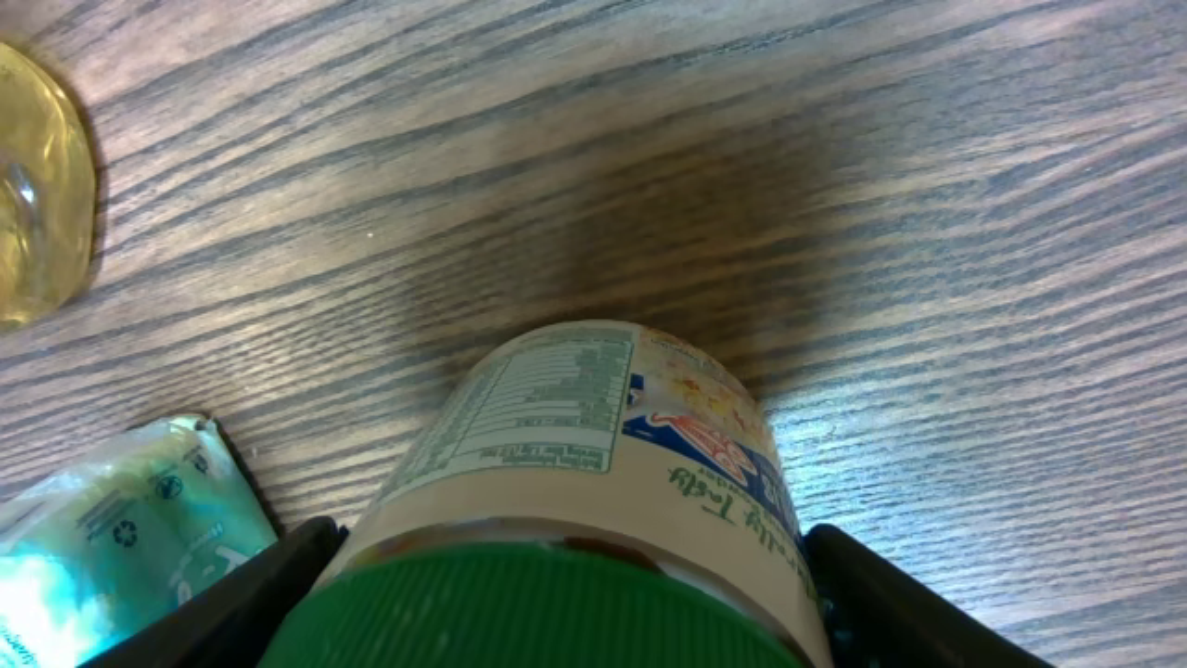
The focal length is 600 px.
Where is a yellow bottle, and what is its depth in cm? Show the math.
Position in the image: (47, 167)
Edge pixels: (48, 77), (48, 312)
Apparent size = 312 − 77 = 235 px
True size ≈ 4.5 cm
Distance = focal length × true size ÷ apparent size = 600 × 4.5 ÷ 235 = 11.5 cm
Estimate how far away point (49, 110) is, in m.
0.106
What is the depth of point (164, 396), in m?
0.134
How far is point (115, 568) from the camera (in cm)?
10.3
